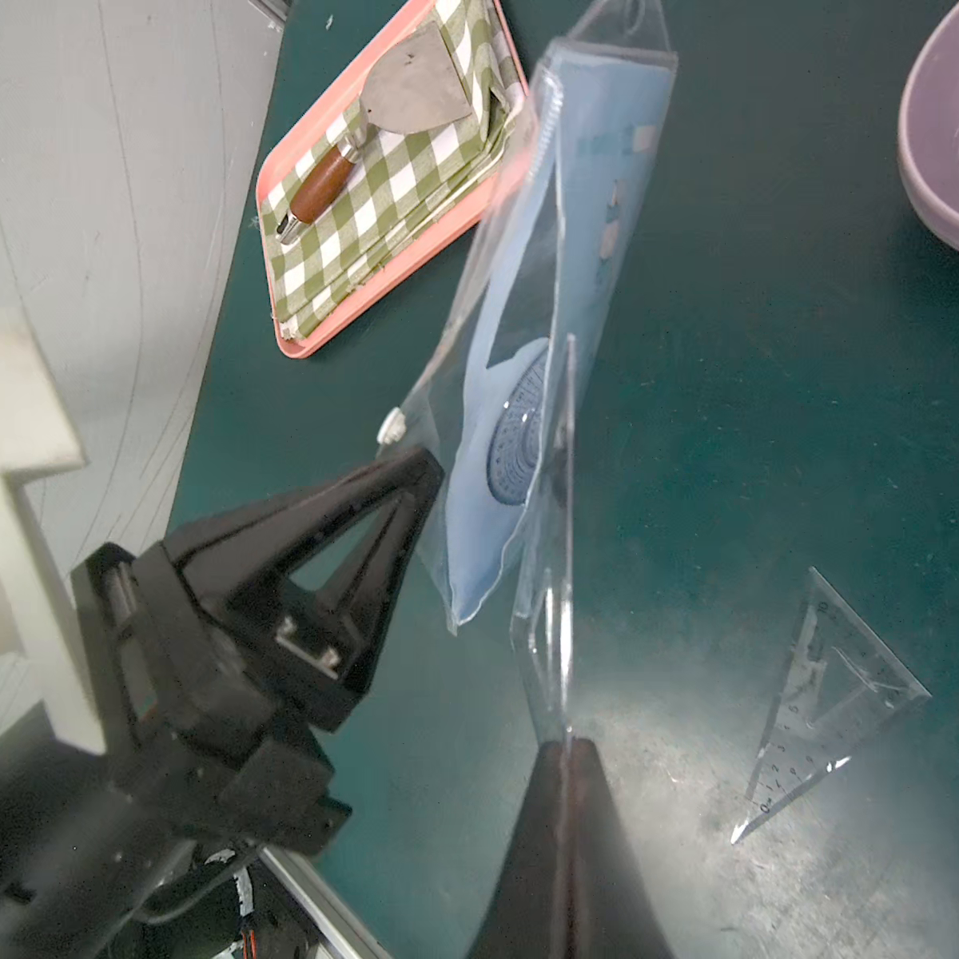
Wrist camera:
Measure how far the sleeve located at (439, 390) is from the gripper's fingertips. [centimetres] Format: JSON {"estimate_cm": 11.8}
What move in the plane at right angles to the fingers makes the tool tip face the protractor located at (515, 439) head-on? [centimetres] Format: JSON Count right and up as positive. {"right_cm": -1.6, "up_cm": 0.8}
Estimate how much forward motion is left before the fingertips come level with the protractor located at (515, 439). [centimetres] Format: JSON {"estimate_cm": 12.2}
